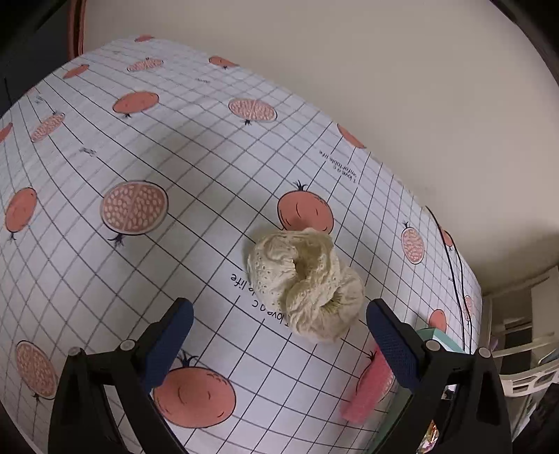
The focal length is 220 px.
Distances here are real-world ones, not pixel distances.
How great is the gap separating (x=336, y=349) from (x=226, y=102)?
1.139ft

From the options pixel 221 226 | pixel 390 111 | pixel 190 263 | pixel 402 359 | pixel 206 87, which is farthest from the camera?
pixel 390 111

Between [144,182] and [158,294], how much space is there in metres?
0.112

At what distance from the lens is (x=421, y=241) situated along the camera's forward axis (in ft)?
1.019

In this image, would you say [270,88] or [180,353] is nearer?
[180,353]

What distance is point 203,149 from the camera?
21.8 cm

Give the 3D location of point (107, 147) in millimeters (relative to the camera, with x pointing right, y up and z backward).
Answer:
(-200, 108, -173)

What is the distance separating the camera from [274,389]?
0.517 feet

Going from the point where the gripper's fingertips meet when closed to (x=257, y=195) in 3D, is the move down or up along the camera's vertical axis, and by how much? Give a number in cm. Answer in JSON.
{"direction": "up", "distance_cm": 8.2}

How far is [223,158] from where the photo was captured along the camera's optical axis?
0.732 ft

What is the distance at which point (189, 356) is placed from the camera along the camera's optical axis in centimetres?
14.5

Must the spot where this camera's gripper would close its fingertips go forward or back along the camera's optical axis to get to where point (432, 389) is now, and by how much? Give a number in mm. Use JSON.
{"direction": "back", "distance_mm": 90}

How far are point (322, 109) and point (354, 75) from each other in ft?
0.312

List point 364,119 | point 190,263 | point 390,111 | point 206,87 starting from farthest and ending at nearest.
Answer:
1. point 364,119
2. point 390,111
3. point 206,87
4. point 190,263

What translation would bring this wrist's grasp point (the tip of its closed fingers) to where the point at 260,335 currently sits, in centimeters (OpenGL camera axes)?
(-1.6, -4.7, -4.2)

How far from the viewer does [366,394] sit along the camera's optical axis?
0.533ft

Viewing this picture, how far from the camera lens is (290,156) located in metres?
0.260

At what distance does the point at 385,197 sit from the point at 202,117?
29.5cm

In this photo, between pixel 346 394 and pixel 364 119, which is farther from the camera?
pixel 364 119

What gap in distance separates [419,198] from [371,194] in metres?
0.187

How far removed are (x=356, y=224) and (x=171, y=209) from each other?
0.214 meters

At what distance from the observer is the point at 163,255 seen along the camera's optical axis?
16.6 centimetres

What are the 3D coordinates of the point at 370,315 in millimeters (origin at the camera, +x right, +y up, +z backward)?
(50, -41, -105)

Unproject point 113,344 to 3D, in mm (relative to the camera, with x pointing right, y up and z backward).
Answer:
(-136, -86, -122)

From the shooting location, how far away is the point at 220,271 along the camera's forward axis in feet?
0.592

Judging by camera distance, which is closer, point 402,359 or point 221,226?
point 402,359

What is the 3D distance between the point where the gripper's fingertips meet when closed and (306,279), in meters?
0.044
